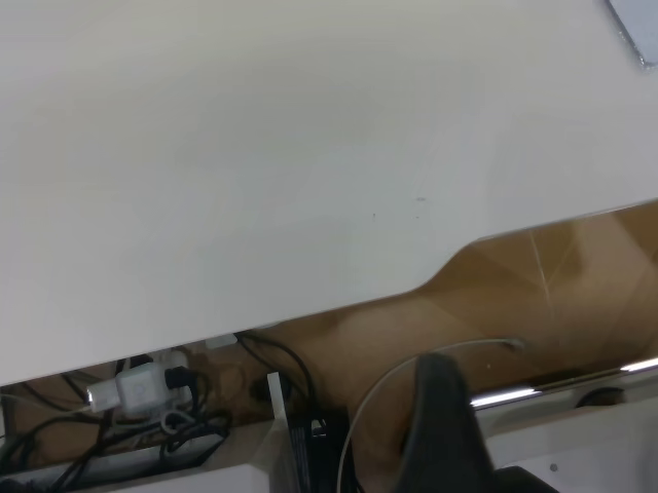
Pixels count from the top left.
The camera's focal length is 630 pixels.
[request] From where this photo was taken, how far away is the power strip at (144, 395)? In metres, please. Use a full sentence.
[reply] In this image, the depth of the power strip at (144, 395) is roughly 1.38 m.
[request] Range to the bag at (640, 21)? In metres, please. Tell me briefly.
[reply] The depth of the bag at (640, 21) is 0.45 m.
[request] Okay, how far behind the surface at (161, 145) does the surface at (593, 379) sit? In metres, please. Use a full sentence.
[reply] Subtracting the depth of the surface at (161, 145) from that of the surface at (593, 379) gives 0.92 m.
